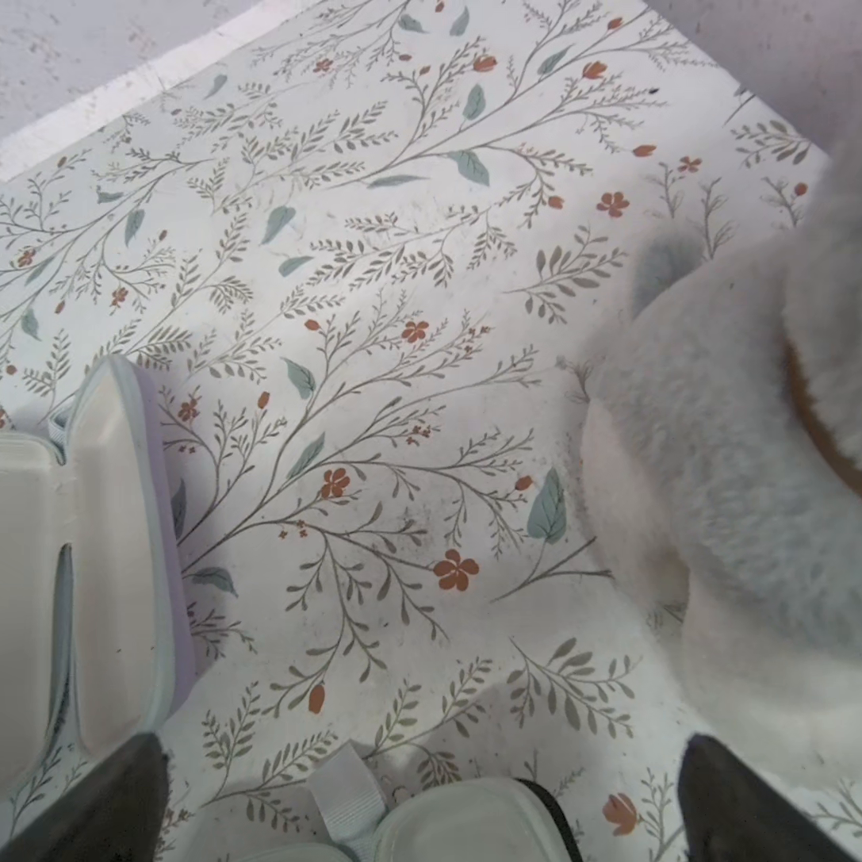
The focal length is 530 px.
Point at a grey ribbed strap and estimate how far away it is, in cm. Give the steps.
Position in the image: (342, 784)
Edge pixels: (328, 831), (385, 804)
Span in the image = sqrt((385 - 328)**2 + (831 - 804)**2) = 63 px
Real span ~ 2.5 cm
Depth = focal length * real span / span in the image = 530 * 2.5 / 63 = 21.0 cm
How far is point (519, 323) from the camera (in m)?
0.284
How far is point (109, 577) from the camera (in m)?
0.279
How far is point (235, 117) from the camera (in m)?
0.411
